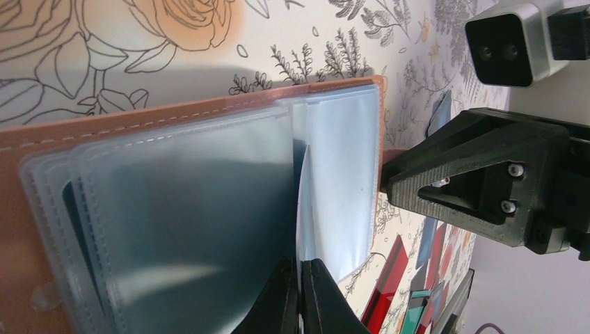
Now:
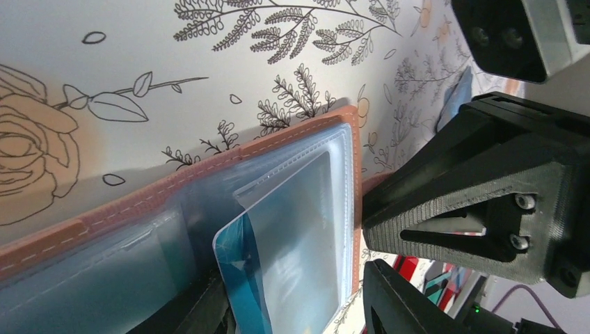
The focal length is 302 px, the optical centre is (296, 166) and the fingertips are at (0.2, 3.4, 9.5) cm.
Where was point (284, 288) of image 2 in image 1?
[326, 207]
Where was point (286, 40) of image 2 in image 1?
[347, 5]
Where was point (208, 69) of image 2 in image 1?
[305, 1]
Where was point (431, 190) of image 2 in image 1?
[443, 158]
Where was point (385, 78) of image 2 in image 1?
[398, 69]
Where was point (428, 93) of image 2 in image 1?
[423, 98]
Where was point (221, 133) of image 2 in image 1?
[303, 53]
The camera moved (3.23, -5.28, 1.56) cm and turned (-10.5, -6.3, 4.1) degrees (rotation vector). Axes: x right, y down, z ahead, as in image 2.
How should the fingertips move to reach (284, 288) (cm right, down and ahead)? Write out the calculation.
Match in image 1: (326, 207)
Lens distortion: small
Without the rotation = (326, 207) rotated by (10.5, 6.3, -4.1) degrees = (361, 148)
Disparity in y = 148 - 288 = -140 px
Pixels from centre = 148 - 166 = -18 px
Depth = (focal length · move down - pixels from centre · move ahead) / disparity = (302 · (-5.28) - (-18) · 1.56) / (-140) = (-1594.56 - (-28.08)) / (-140) = -1566.48 / (-140) = 11.2 cm
Right of the camera = (x - centre x) · depth / focal length = (284 - 296) · 11.2 / 302 = -0.4 cm
Down from the camera = (y - centre y) · depth / focal length = (288 - 166) · 11.2 / 302 = 4.5 cm
Offset = (right, down, depth) - fingertips = (-0.4, 4.5, 11.2) - (0.2, 3.4, 9.5) = (-0.6, 1.1, 1.7) cm
Would the fingertips close on that exact spot? maybe
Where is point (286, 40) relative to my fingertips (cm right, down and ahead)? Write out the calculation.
Match in image 1: (347, 5)
Lens distortion: small
Without the rotation = (347, 5) rotated by (10.5, 6.3, -4.1) degrees = (375, -86)
Disparity in y = -86 - 40 = -126 px
Pixels from centre = -86 - 166 = -252 px
Depth = (focal length · move down - pixels from centre · move ahead) / disparity = (302 · (-5.28) - (-252) · 1.56) / (-126) = (-1594.56 - (-393.12)) / (-126) = -1201.44 / (-126) = 9.5 cm
Right of the camera = (x - centre x) · depth / focal length = (286 - 296) · 9.5 / 302 = -0.3 cm
Down from the camera = (y - centre y) · depth / focal length = (40 - 166) · 9.5 / 302 = -4.0 cm
Offset = (right, down, depth) - fingertips = (-0.3, -4.0, 9.5) - (0.2, 3.4, 9.5) = (-0.5, -7.4, 0.0) cm
Would the fingertips close on that exact spot? no
